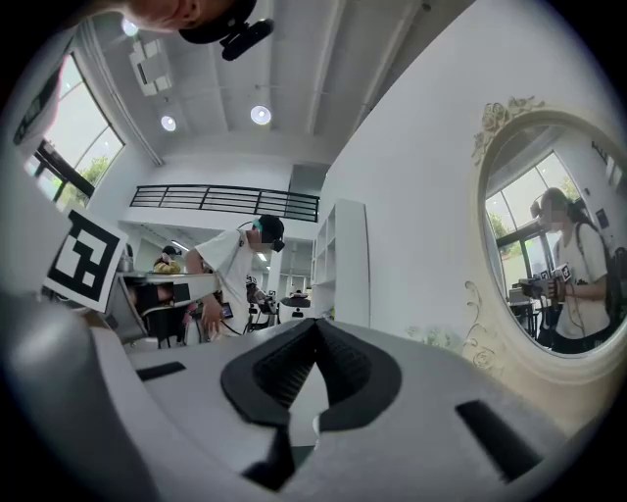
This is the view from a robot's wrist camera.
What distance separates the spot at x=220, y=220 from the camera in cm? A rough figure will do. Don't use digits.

Three hundred eighteen centimetres

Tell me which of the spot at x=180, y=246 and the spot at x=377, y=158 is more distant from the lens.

The spot at x=180, y=246

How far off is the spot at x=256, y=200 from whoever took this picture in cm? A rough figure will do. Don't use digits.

Three hundred sixty centimetres

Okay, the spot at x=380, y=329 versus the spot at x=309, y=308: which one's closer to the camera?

The spot at x=380, y=329

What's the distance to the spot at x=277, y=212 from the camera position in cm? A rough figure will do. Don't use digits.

Three hundred fifty-nine centimetres

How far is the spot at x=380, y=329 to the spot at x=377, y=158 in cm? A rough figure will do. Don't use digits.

One hundred twenty-two centimetres

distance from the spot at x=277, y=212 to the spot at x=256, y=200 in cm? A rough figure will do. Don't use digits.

Sixty-eight centimetres

